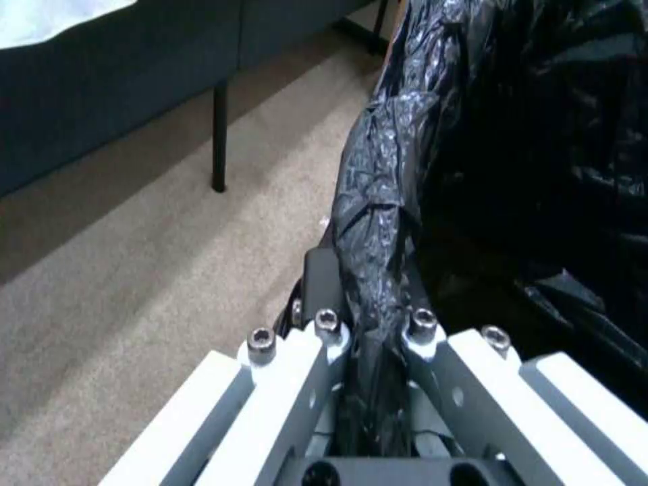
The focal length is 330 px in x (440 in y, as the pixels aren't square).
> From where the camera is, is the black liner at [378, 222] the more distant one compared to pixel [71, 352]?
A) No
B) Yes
A
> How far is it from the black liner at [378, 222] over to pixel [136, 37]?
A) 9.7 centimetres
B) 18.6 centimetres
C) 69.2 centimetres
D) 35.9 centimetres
D
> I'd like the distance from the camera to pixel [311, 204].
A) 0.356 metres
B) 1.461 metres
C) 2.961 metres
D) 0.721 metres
D
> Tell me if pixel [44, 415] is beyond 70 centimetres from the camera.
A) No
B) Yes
A
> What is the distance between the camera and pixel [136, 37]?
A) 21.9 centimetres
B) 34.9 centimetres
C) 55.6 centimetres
B
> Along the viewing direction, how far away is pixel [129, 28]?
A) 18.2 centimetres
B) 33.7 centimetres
B
